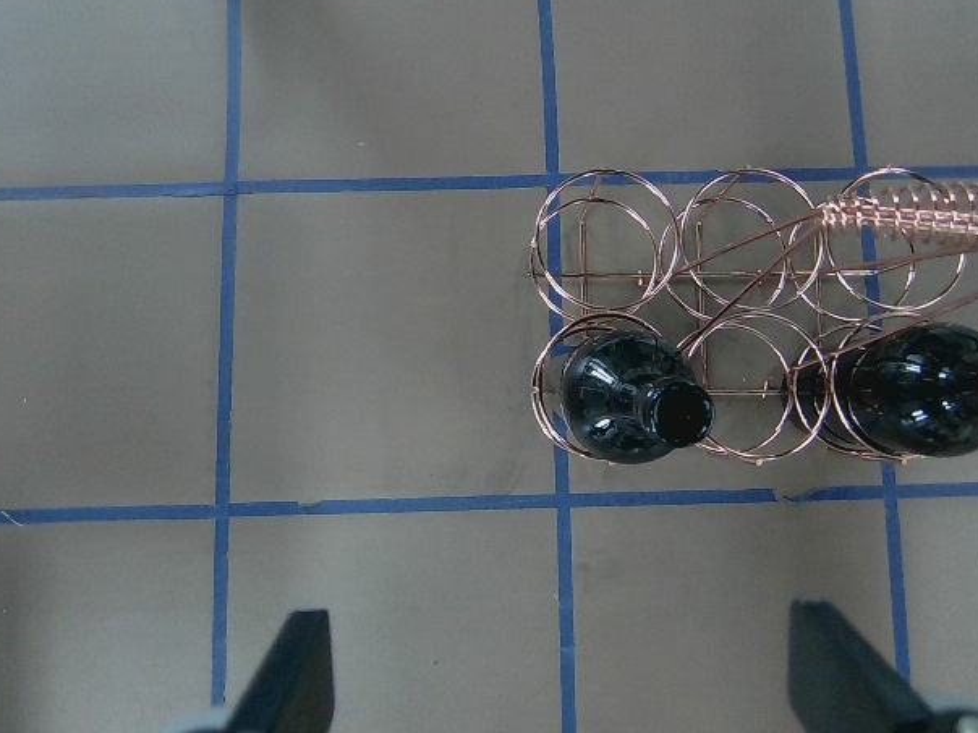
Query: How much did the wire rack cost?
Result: Can't tell from the photo.
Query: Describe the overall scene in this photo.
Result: A copper-coloured wire rack with round slots stands on a grey surface marked with a grid of blue lines. Two dark, glossy bottles sit in the rack, which runs past the right edge of the view. Blurry dark gripper fingers show at the bottom of the photo.
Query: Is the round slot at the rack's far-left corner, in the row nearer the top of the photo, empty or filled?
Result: Empty
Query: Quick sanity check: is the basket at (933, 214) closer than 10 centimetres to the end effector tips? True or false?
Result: False.
